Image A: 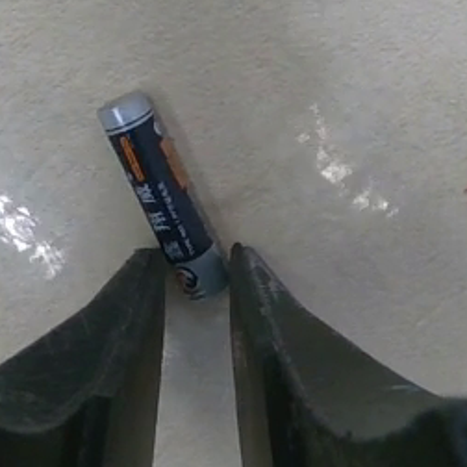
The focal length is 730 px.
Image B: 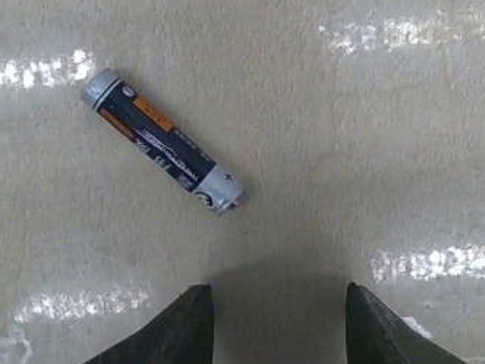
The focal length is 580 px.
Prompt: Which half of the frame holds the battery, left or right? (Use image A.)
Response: left

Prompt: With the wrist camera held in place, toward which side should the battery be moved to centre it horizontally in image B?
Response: right

